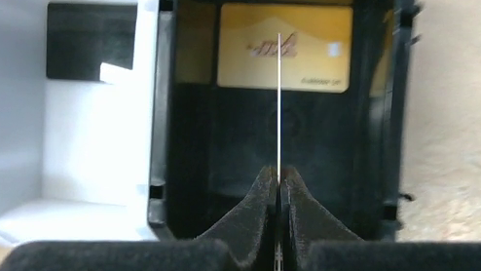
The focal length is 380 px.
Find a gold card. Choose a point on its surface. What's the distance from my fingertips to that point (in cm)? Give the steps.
Where the fingertips would meet: at (279, 173), depth ≈ 15.0 cm
Gold card: at (315, 32), depth ≈ 24.6 cm
Ahead = object depth − fingertip depth = 24.6 − 15.0 = 9.6 cm
Right of the fingertips ≈ 2.3 cm
Down from the fingertips ≈ -8.0 cm
Total distance = √(ahead² + right² + down²) = √(9.6² + 2.3² + (-8.0)²) = 12.7 cm
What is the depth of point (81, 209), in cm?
25.5
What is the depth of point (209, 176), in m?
0.260
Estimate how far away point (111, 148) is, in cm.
26.5
